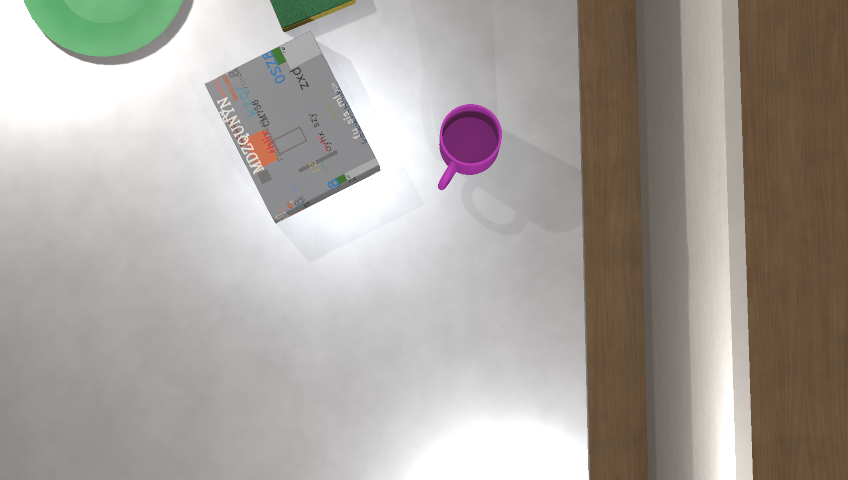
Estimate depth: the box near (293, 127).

2.7 m

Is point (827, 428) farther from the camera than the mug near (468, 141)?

yep

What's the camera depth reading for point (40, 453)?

2.7 m

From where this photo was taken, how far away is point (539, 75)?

2.8 m

